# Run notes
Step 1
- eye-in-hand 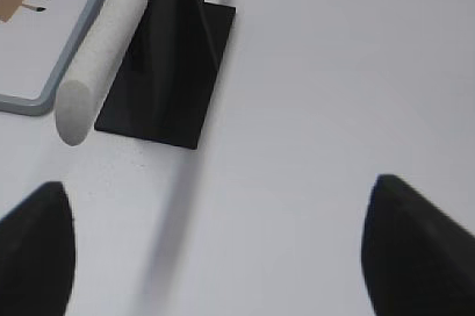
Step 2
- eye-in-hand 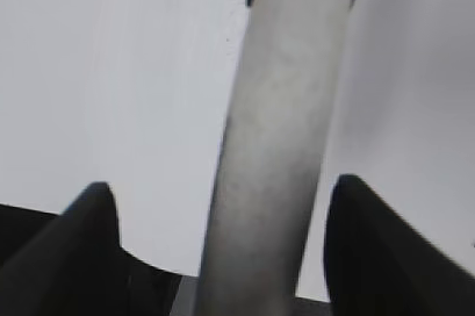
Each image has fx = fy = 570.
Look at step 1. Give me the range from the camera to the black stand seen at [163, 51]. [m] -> 0.381 metres
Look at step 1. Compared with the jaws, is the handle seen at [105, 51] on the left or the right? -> left
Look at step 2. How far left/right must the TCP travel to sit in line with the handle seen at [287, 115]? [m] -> right 0.009 metres
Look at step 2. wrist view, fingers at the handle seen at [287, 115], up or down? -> up
